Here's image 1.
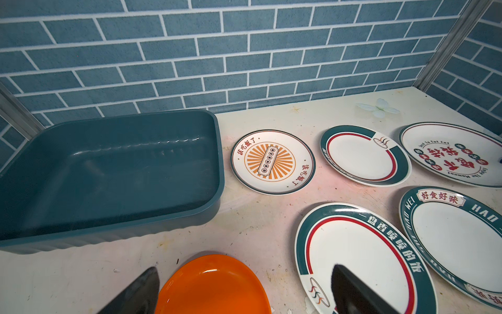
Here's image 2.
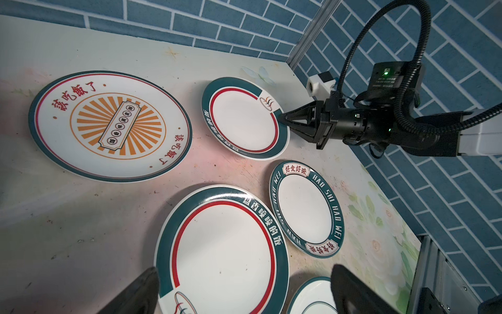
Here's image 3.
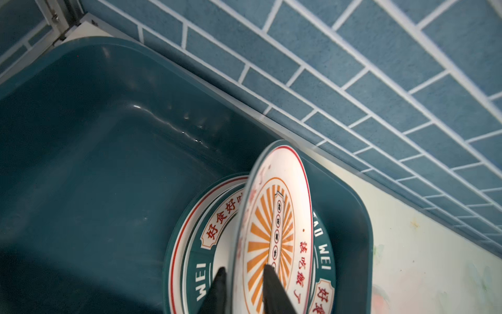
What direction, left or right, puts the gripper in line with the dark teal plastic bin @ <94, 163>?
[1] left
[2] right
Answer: 1
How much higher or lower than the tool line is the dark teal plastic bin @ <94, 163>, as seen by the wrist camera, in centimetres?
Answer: up: 1.4 centimeters
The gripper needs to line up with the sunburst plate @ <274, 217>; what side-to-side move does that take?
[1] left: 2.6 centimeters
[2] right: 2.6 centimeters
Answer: 2
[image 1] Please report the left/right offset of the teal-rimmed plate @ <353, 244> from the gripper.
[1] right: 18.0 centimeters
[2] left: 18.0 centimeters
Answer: 1
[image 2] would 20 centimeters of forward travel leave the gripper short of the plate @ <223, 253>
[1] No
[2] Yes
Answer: 1
